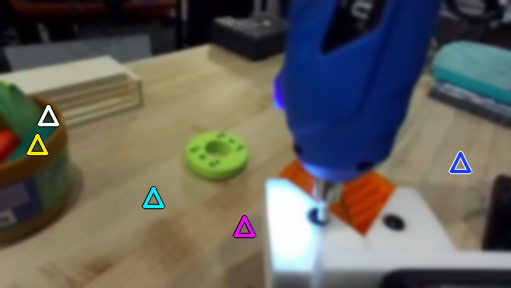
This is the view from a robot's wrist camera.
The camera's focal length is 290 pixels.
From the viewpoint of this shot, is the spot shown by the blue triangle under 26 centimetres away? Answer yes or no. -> no
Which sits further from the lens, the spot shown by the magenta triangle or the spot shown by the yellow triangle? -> the spot shown by the magenta triangle
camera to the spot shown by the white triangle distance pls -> about 31.4 centimetres
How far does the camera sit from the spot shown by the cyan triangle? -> about 35.6 centimetres
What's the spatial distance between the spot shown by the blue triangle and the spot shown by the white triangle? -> about 62.2 centimetres
